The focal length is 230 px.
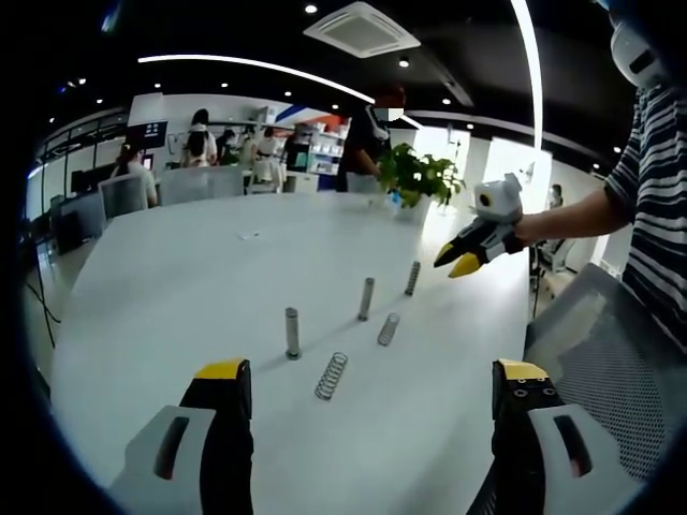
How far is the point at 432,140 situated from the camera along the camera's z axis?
4098 mm

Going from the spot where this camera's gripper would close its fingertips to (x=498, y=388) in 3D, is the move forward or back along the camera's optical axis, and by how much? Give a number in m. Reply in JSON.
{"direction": "back", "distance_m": 0.036}

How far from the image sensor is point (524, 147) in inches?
112.57

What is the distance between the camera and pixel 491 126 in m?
3.121

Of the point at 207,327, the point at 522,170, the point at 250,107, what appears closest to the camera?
the point at 207,327

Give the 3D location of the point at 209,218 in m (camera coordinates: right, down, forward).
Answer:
(-0.493, -0.150, 0.608)

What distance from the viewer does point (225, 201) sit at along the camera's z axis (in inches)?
34.67

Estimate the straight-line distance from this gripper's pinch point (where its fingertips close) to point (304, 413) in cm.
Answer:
9.4

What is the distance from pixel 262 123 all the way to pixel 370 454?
209.33 inches

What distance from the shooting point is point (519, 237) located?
31.5cm

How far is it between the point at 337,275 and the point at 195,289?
0.244 m

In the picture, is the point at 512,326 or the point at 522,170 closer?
the point at 512,326

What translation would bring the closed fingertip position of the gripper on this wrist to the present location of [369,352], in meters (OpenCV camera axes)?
(0.006, 0.040, 0.125)

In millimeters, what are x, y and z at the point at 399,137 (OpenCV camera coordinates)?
(877, -2894, 4564)

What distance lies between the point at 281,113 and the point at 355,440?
18.589ft

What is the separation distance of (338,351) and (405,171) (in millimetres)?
831

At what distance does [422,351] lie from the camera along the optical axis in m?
0.253

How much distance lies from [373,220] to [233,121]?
184.57 inches

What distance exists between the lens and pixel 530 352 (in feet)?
0.915

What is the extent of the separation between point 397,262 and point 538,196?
12.485 ft

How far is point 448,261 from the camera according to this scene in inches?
13.81

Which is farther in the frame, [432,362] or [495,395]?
[432,362]

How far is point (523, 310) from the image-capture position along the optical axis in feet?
1.233

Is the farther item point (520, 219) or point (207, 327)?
point (520, 219)

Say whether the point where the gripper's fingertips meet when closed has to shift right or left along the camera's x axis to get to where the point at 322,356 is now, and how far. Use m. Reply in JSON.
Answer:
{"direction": "left", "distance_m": 0.045}

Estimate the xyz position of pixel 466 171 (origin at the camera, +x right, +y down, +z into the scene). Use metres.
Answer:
(2.012, -1.790, 3.762)

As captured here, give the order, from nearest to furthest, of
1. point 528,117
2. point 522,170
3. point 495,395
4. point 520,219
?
point 495,395
point 520,219
point 528,117
point 522,170
